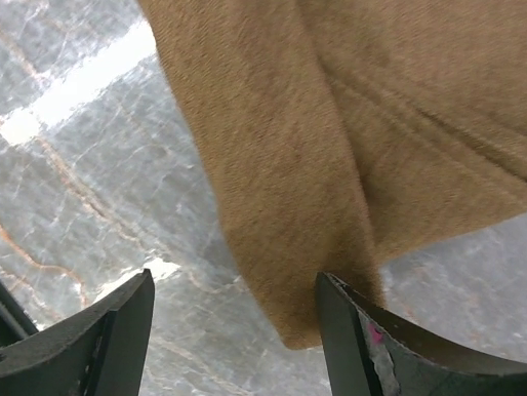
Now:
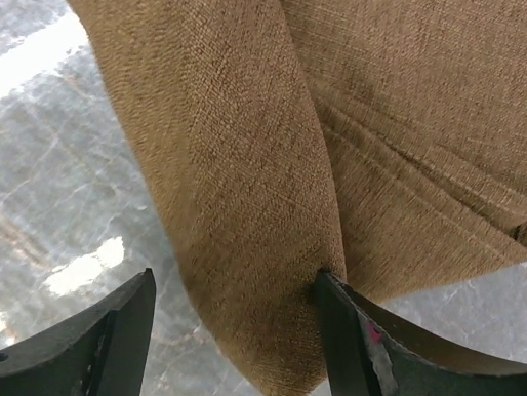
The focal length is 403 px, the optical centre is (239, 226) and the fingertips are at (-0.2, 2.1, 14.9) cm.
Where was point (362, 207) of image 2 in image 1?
[384, 160]
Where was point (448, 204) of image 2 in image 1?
[464, 153]
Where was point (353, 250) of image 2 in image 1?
[377, 200]
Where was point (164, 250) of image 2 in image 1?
[209, 204]
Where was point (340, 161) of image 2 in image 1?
[362, 118]
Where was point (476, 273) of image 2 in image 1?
[495, 219]
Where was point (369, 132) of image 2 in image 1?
[387, 92]
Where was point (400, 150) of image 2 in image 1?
[417, 107]
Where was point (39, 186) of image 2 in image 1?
[105, 148]
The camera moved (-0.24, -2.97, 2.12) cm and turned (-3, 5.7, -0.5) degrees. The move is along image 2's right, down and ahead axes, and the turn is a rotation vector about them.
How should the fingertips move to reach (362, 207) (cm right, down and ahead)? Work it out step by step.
Same point in image 1: (384, 160)
Lens distortion: small
With the camera's turn undone = (384, 160) rotated by (3, -5.7, 0.5) degrees = (342, 142)
Disparity in y = 142 − 207 = -65 px
Pixels from centre = 142 − 226 = -84 px
Depth = (focal length × move down − pixels from centre × move ahead) / disparity = (403 × (-2.97) − (-84) × 2.12) / (-65) = (-1196.91 − (-178.08)) / (-65) = -1018.83 / (-65) = 15.7 cm
Right of the camera = (x − centre x) × depth / focal length = (362 − 239) × 15.7 / 403 = 4.8 cm
Down from the camera = (y − centre y) × depth / focal length = (207 − 226) × 15.7 / 403 = -0.7 cm
Offset = (right, down, depth) − fingertips = (4.8, -0.7, 15.7) − (-0.2, 2.1, 14.9) = (5.0, -2.8, 0.8) cm
Would the fingertips close on that exact spot? no
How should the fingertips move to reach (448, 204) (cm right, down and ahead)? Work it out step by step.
Same point in image 1: (464, 153)
Lens distortion: small
With the camera's turn undone = (464, 153) rotated by (3, -5.7, 0.5) degrees = (417, 137)
Disparity in y = 137 − 204 = -67 px
Pixels from centre = 137 − 226 = -89 px
Depth = (focal length × move down − pixels from centre × move ahead) / disparity = (403 × (-2.97) − (-89) × 2.12) / (-67) = (-1196.91 − (-188.68)) / (-67) = -1008.23 / (-67) = 15.0 cm
Right of the camera = (x − centre x) × depth / focal length = (448 − 239) × 15.0 / 403 = 7.8 cm
Down from the camera = (y − centre y) × depth / focal length = (204 − 226) × 15.0 / 403 = -0.8 cm
Offset = (right, down, depth) − fingertips = (7.8, -0.8, 15.0) − (-0.2, 2.1, 14.9) = (8.0, -2.9, 0.1) cm
Would the fingertips close on that exact spot? no
